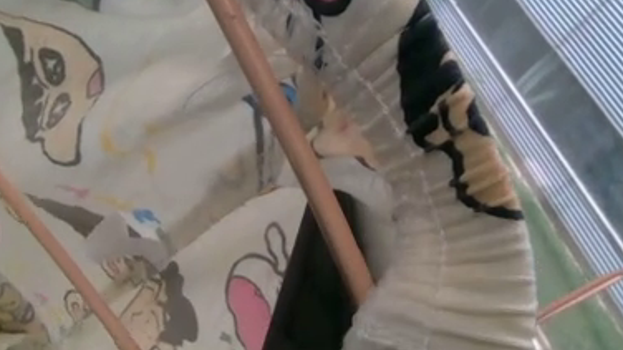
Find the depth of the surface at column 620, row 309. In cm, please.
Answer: The surface at column 620, row 309 appears at a camera distance of 113cm.
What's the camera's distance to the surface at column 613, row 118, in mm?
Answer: From the viewpoint of this photo, the surface at column 613, row 118 is 1152mm away.
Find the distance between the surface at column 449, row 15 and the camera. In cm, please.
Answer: The depth of the surface at column 449, row 15 is 148cm.
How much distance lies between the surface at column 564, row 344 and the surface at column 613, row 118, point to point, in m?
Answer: The vector from the surface at column 564, row 344 to the surface at column 613, row 118 has a length of 0.52m.
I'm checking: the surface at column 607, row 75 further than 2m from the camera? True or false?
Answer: False.
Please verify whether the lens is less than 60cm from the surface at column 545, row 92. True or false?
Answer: False.
